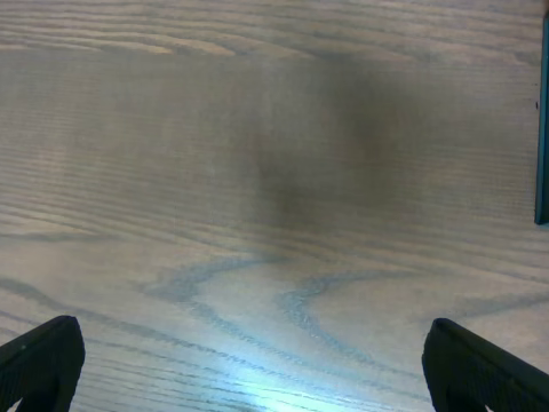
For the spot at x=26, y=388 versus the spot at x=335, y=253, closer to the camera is the spot at x=26, y=388.
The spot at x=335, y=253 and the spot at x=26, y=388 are 24.2 cm apart.
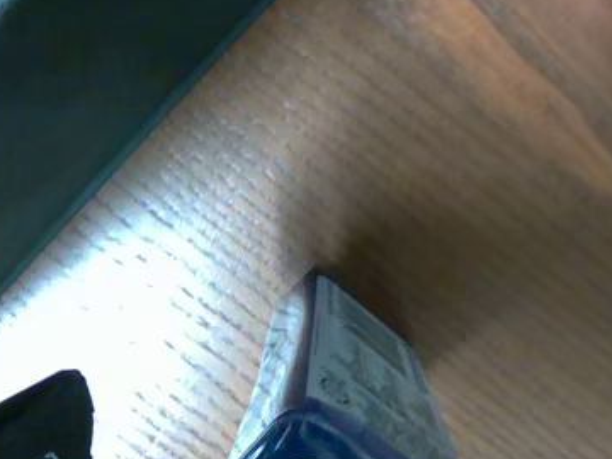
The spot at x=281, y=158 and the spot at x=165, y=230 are 3.7 cm apart.
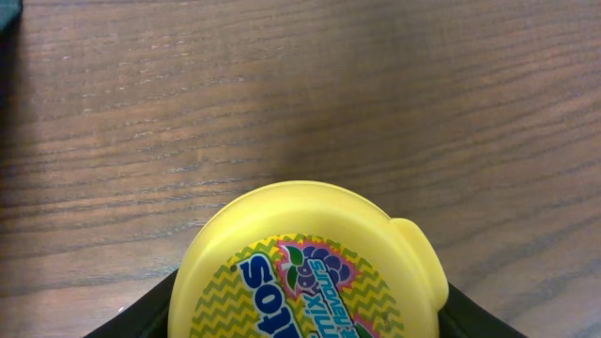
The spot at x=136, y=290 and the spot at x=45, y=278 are 4.5 cm apart.
